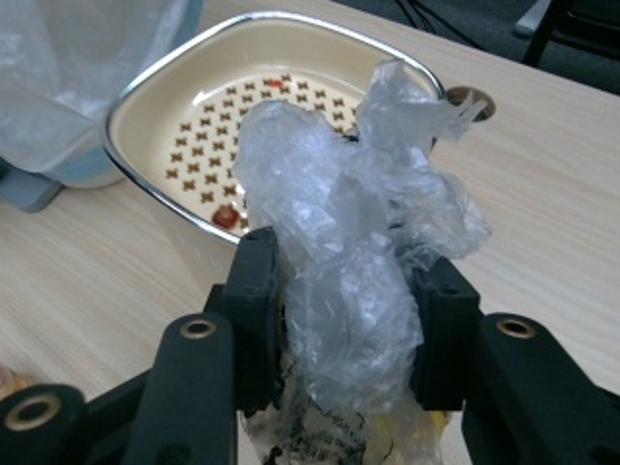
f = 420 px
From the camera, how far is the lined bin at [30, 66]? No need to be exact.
0.22 meters.
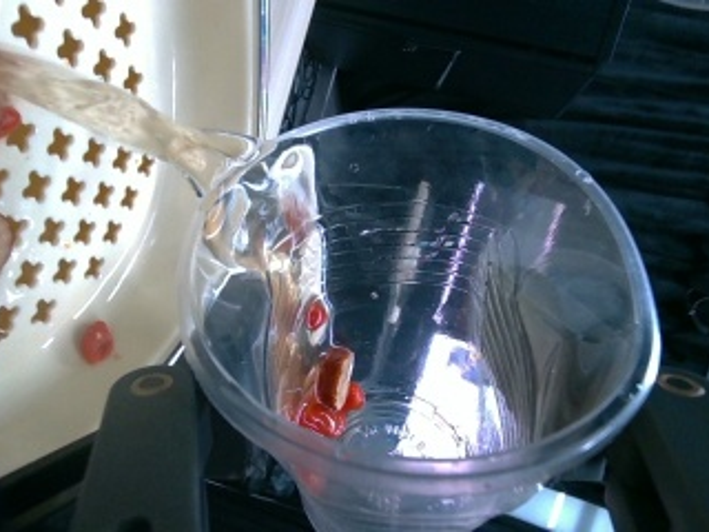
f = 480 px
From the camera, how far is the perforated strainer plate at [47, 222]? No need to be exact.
0.11 meters.
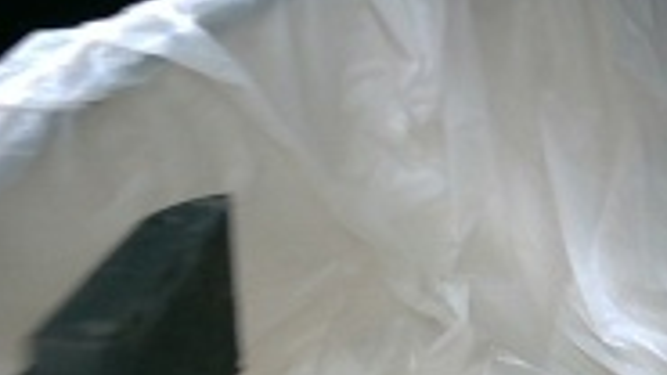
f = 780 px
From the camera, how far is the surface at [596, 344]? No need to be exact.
0.27 meters.
